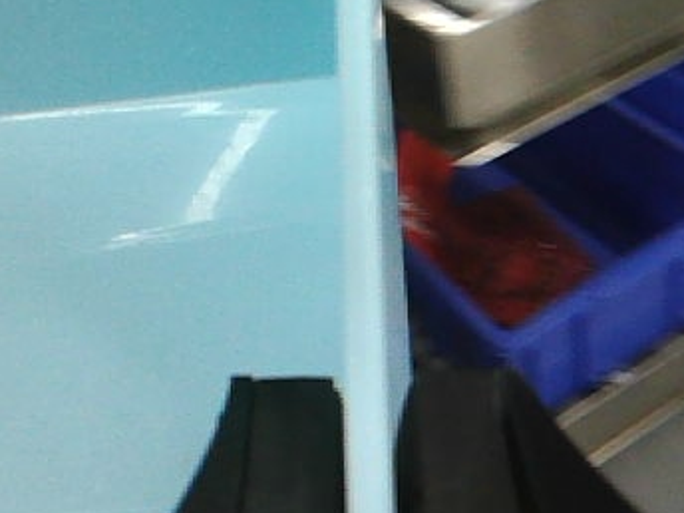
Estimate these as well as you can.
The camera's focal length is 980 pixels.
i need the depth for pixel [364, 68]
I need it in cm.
14.3
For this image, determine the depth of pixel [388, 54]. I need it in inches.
24.7
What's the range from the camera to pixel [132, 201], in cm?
25.6
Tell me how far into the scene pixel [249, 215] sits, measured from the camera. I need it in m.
0.257
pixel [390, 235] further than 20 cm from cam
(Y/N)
N.
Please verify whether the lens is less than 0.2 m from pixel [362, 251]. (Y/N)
Y.
